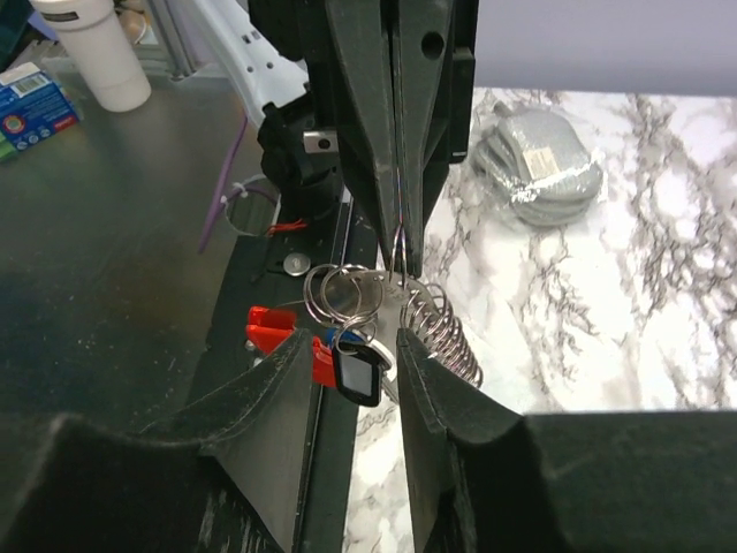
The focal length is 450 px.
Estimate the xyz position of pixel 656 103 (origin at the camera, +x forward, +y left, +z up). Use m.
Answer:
(0.637, -0.407, 0.250)

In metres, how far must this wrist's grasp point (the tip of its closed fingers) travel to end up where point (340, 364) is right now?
0.02

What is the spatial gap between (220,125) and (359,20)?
0.54 meters

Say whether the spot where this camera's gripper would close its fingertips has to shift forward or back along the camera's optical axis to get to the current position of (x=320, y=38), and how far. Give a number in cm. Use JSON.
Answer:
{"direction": "forward", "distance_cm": 3.2}

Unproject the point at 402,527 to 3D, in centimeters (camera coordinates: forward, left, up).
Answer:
(36.4, -2.5, -20.1)

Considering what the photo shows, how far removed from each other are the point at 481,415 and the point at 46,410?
0.49 meters

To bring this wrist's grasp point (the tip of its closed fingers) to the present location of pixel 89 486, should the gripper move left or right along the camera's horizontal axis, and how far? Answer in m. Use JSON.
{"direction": "left", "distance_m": 0.018}

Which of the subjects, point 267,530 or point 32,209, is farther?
point 32,209

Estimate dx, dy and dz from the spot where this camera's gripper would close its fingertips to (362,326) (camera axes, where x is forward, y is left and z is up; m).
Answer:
(0.015, -0.003, 0.002)

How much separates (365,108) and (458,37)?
0.217 feet

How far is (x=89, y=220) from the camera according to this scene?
21.56 inches

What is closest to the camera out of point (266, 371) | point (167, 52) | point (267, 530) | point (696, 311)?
point (267, 530)

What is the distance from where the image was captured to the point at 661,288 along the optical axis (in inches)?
18.71

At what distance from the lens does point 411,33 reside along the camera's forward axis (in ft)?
0.52

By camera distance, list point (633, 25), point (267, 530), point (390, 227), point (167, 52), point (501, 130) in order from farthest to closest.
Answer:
point (167, 52)
point (633, 25)
point (501, 130)
point (390, 227)
point (267, 530)

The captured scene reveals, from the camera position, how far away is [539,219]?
50.8 centimetres

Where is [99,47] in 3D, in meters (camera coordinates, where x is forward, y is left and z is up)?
(0.581, 0.354, 0.300)

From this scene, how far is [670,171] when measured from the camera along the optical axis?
1.856 feet

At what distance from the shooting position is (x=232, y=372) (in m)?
0.44

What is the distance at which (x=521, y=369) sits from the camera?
1.421ft

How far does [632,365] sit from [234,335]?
15.45 inches

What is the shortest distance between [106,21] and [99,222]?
261 mm

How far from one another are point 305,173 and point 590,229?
1.085ft

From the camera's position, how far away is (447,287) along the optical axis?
0.48m

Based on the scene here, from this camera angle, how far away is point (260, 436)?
81 mm

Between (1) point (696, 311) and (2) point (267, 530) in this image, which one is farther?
(1) point (696, 311)

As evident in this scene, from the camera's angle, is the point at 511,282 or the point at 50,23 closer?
the point at 511,282
